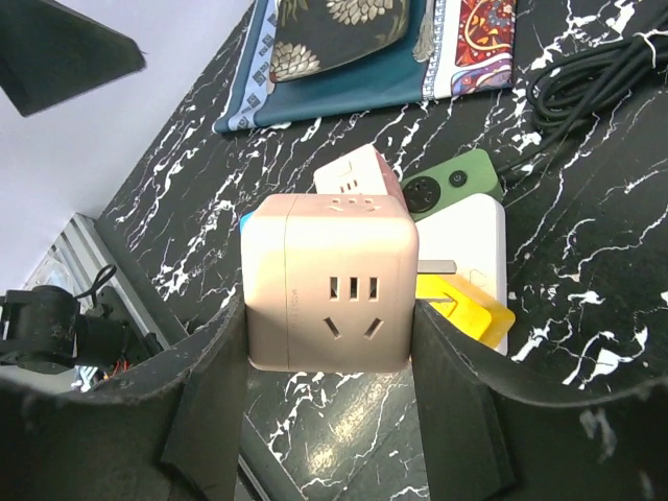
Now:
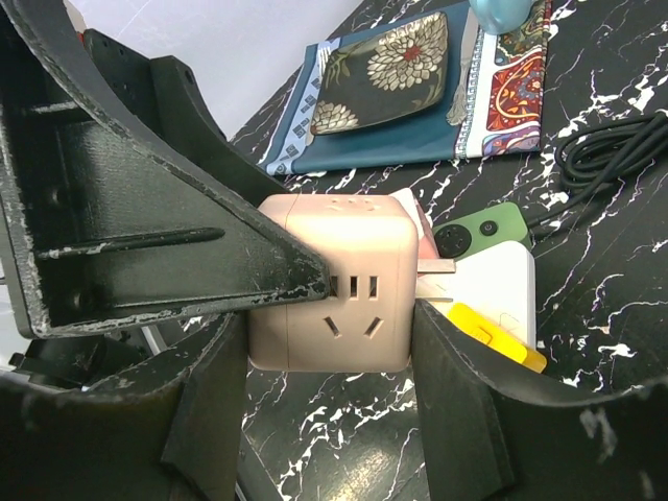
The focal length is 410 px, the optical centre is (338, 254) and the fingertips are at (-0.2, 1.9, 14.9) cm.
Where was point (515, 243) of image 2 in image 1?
[484, 196]
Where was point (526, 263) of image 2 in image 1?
[495, 216]
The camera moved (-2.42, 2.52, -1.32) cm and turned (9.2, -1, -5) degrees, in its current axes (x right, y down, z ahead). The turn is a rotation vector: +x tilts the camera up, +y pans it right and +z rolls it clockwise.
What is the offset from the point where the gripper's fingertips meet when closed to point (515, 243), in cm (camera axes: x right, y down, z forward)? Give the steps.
Match in image 1: (484, 196)
Lens distortion: small
Without the rotation = (484, 196) rotated by (-9.2, 1, 5) degrees = (493, 275)
Parallax in y = 275 - 243 = 32 px
Pixels from centre = 275 - 254 = 21 px
Depth = (focal length * move down - pixels from centre * move ahead) / parallax = (410 * 2.52 - 21 * (-1.32)) / 32 = (1033.2 - (-27.72)) / 32 = 1060.92 / 32 = 33.2 cm
Right of the camera = (x - centre x) * depth / focal length = (515 - 338) * 33.2 / 410 = 14.3 cm
Down from the camera = (y - centre y) * depth / focal length = (243 - 254) * 33.2 / 410 = -0.9 cm
From the fingertips = (right, down, depth) - fingertips = (14.3, -0.9, 33.2) - (-0.2, 1.9, 14.9) = (14.5, -2.8, 18.3) cm
Is that point where the fingertips would close? no
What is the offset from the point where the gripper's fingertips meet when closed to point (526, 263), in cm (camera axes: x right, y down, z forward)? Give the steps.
Match in image 1: (495, 216)
Lens distortion: small
Without the rotation = (495, 216) rotated by (-9.2, 1, 5) degrees = (503, 296)
Parallax in y = 296 - 263 = 33 px
Pixels from centre = 296 - 254 = 42 px
Depth = (focal length * move down - pixels from centre * move ahead) / parallax = (410 * 2.52 - 42 * (-1.32)) / 33 = (1033.2 - (-55.44)) / 33 = 1088.64 / 33 = 33.0 cm
Right of the camera ~ 15.3 cm
Down from the camera ~ 0.7 cm
From the fingertips = (right, down, depth) - fingertips = (15.3, 0.7, 33.0) - (-0.2, 1.9, 14.9) = (15.5, -1.2, 18.1) cm
Is that point where the fingertips would close? no
